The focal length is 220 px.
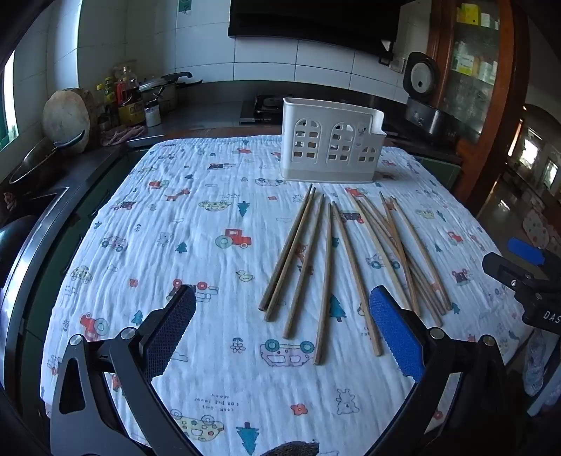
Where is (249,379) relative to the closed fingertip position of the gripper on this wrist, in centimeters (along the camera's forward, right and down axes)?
(2.2, -2.8, 9.7)

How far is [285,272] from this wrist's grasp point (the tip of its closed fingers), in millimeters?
107

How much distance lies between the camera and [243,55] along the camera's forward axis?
0.856 meters

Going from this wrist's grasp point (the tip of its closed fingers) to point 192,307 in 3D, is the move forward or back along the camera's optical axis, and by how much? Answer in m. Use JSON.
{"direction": "back", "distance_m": 0.028}

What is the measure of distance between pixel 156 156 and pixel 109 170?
0.266 meters

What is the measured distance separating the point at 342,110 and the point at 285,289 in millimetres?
281

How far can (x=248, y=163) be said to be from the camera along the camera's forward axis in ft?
1.416

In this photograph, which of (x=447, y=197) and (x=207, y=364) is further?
(x=447, y=197)

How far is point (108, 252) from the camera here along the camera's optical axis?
0.231 m

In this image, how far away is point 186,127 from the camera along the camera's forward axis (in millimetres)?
660

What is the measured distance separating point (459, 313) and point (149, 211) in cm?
47.9

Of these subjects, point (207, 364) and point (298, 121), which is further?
point (298, 121)

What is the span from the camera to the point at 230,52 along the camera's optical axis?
83.3 cm

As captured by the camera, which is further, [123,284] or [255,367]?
[123,284]

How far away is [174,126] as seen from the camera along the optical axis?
672 millimetres

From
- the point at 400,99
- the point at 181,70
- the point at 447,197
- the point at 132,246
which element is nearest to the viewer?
the point at 132,246

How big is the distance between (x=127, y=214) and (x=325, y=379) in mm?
357

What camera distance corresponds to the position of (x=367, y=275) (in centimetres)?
24.4

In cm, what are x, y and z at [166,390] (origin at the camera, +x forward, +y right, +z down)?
(13.0, -10.4, 14.5)

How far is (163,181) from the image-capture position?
37.2 centimetres

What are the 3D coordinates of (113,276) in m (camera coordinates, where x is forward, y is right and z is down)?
(0.205, -0.213, 0.063)

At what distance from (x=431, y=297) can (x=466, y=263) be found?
130 millimetres

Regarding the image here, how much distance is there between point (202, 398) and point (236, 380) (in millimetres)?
37

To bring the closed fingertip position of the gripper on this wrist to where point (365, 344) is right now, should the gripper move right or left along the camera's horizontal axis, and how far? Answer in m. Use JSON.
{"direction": "right", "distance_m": 0.082}

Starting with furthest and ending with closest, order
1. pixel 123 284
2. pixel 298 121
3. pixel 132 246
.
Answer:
pixel 298 121 > pixel 132 246 > pixel 123 284

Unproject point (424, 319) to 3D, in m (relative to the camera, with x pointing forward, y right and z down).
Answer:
(0.196, 0.166, 0.109)

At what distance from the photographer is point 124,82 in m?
0.565
